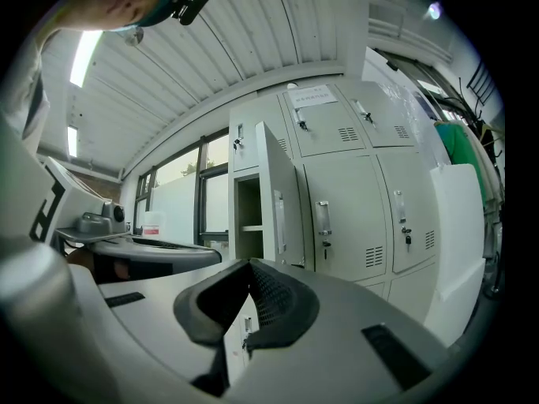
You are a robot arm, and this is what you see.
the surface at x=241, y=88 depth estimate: 114.6 centimetres
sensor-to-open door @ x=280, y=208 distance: 21.0 centimetres
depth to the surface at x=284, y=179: 26.8 centimetres
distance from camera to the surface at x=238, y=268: 9.3 centimetres
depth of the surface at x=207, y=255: 9.3 centimetres
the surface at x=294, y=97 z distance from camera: 47.6 centimetres
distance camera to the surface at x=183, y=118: 150.7 centimetres
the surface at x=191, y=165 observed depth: 183.3 centimetres
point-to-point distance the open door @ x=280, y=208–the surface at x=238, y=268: 14.0 centimetres
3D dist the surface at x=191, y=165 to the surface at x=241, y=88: 137.6 centimetres
